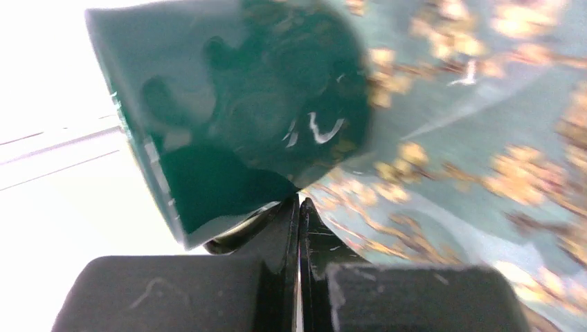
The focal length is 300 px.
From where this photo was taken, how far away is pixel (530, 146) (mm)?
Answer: 82
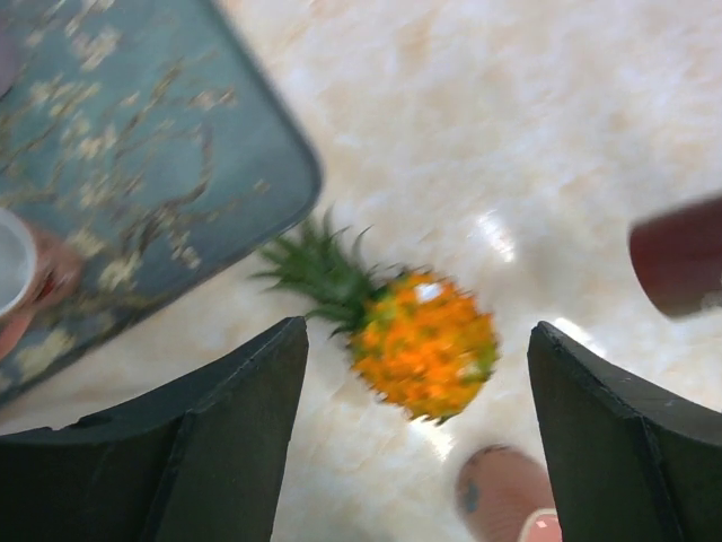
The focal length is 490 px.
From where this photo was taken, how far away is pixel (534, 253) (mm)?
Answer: 429
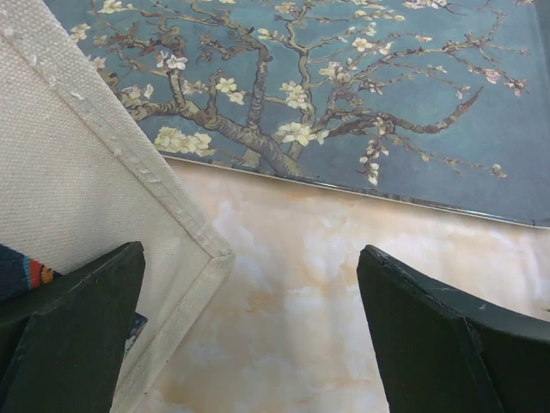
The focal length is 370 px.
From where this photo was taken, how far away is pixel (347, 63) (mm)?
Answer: 287
